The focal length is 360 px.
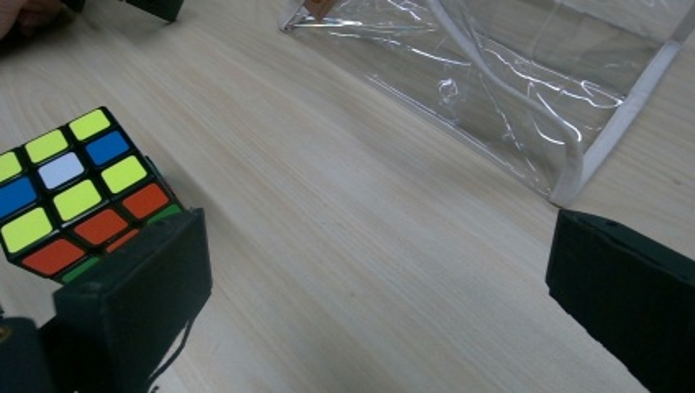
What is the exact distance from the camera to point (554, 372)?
0.497 ft

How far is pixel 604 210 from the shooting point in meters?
0.194

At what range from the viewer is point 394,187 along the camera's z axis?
0.672ft

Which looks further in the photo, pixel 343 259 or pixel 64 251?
pixel 343 259

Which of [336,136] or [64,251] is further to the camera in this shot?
[336,136]

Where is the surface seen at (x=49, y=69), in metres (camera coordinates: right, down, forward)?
(-0.226, -0.096, 0.269)

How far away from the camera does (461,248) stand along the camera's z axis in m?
0.184

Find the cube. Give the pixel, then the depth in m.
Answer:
(77,190), 0.139 m

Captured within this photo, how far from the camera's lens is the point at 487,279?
0.573 feet

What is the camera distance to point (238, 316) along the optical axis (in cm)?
16.7

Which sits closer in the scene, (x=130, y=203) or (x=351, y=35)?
(x=130, y=203)

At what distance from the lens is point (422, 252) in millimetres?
183

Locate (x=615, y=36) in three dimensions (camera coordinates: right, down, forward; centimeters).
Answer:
(21.1, -12.5, 27.8)

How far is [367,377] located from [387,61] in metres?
0.213

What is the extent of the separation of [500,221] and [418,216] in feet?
0.144

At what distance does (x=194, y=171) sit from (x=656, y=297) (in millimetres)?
214

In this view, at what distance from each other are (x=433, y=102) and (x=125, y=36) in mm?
255

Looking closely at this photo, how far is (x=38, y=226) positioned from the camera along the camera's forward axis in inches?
5.17
